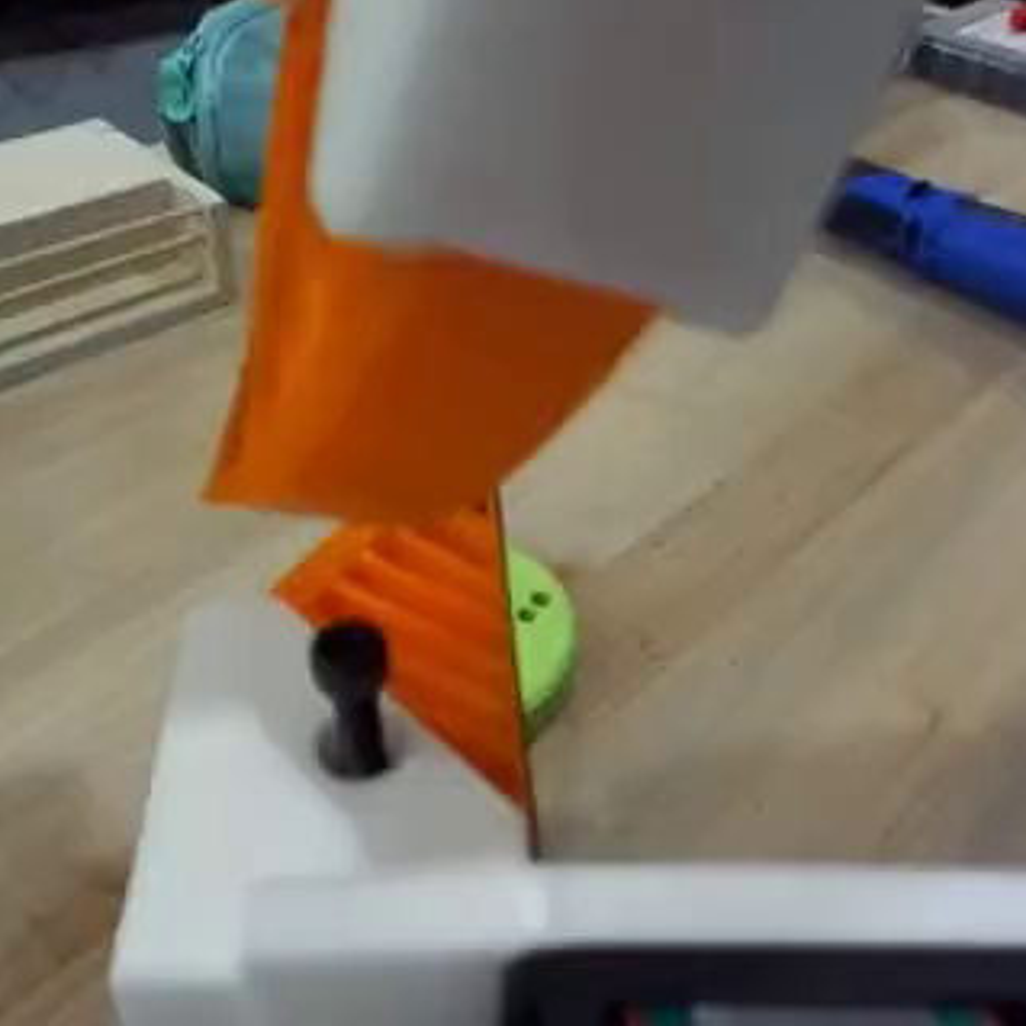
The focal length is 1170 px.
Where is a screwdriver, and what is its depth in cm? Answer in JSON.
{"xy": [1021, 265], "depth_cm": 55.3}
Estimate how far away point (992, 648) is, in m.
0.40
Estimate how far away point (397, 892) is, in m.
0.12
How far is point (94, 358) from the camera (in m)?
0.50
